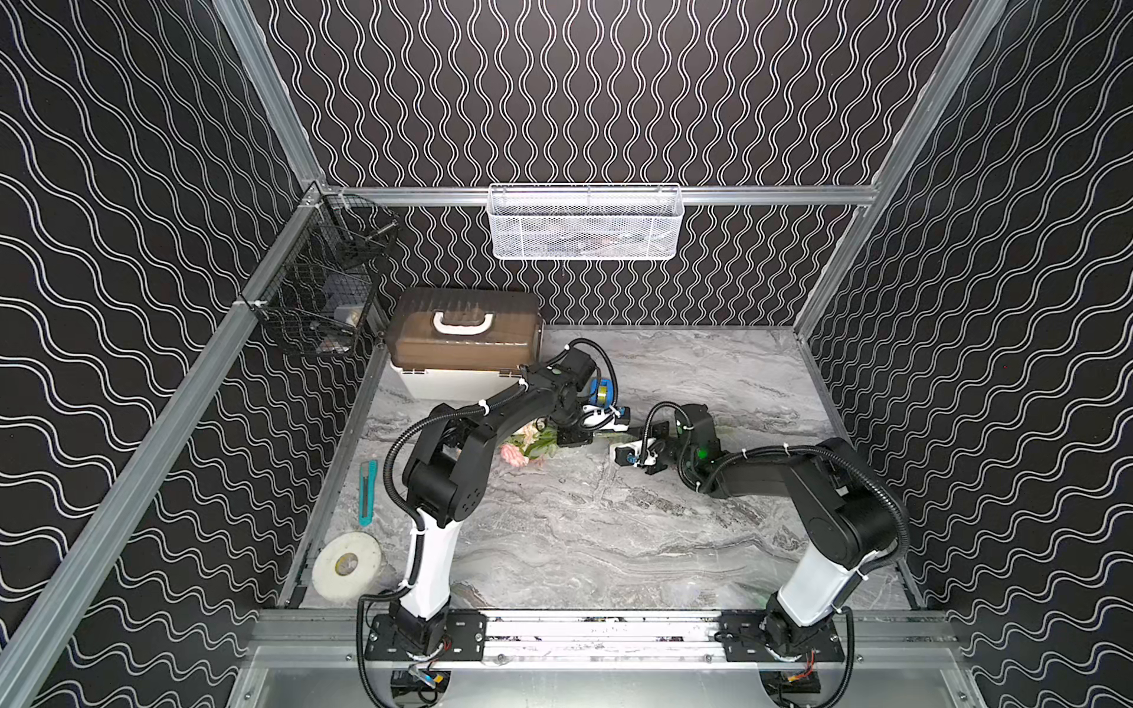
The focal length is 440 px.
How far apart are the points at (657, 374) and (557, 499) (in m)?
0.414
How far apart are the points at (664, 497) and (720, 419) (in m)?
0.248
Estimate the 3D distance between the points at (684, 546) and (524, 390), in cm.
47.5
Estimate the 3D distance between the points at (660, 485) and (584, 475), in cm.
16.2
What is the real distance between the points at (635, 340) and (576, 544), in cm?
56.7
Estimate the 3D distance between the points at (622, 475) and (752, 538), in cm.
28.1
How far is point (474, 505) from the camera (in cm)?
57.5
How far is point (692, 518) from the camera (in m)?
0.892
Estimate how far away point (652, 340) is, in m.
1.199
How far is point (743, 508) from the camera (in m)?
0.906
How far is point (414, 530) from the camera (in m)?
0.568
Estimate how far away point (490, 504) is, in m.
0.909
